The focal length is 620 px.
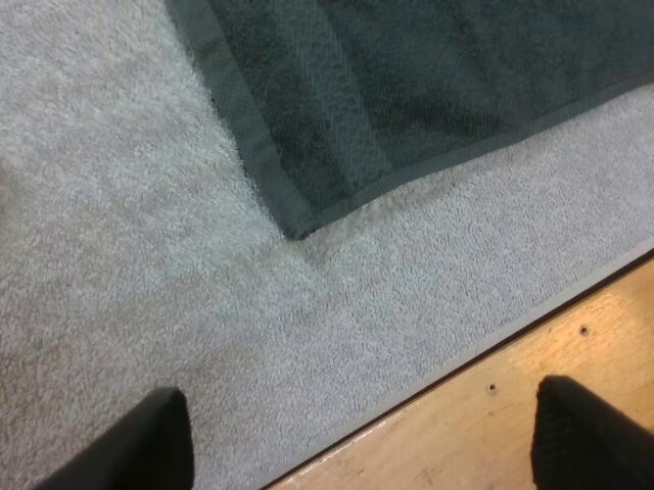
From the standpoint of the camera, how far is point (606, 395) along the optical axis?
1.220 feet

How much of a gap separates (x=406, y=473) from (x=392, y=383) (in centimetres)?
4.7

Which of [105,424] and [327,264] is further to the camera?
[327,264]

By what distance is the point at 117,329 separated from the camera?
0.967 feet

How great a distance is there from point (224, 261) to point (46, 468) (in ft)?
0.40

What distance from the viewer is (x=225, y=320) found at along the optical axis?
0.31 meters

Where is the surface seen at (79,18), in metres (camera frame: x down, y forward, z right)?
(-0.113, 0.297, -0.124)

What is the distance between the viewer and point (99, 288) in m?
0.29

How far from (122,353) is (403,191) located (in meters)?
0.17

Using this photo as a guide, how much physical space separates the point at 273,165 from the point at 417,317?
0.11 meters

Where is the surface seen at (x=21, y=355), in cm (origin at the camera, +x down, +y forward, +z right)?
(4.5, 28.2, -14.4)

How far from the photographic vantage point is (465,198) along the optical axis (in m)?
0.35

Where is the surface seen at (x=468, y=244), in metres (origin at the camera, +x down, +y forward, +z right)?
(-0.007, 0.352, 0.072)

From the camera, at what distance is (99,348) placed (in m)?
0.29

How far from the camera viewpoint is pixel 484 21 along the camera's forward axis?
35.8 cm

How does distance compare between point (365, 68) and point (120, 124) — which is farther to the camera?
point (365, 68)

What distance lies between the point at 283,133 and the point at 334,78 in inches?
1.65

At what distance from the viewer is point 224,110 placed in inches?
12.38

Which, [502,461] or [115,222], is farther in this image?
[502,461]

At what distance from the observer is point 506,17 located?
0.36m

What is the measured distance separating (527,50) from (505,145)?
59 mm
